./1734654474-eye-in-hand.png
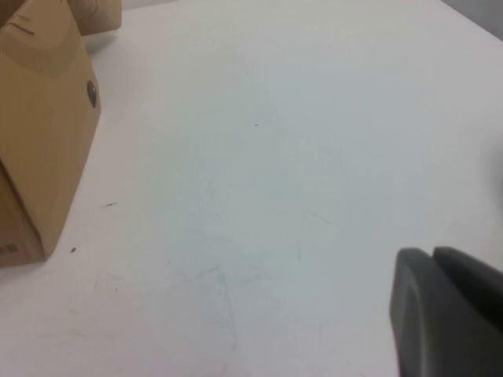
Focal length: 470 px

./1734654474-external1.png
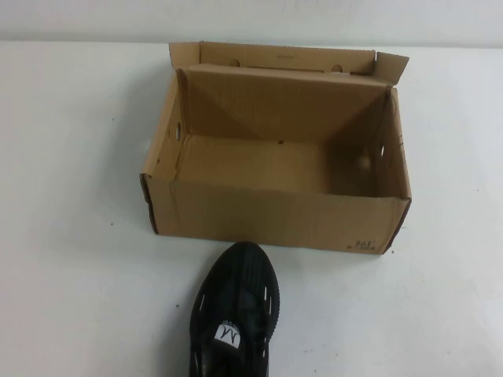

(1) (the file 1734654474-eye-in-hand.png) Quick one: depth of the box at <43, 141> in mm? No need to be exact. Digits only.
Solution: 311
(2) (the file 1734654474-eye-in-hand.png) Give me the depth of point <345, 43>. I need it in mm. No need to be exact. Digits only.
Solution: 540
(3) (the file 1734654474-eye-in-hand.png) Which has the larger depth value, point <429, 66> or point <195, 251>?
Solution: point <429, 66>
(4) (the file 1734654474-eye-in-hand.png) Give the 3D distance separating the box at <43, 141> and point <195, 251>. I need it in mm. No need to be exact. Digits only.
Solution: 122
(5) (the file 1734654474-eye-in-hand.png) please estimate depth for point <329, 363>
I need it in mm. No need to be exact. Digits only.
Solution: 243
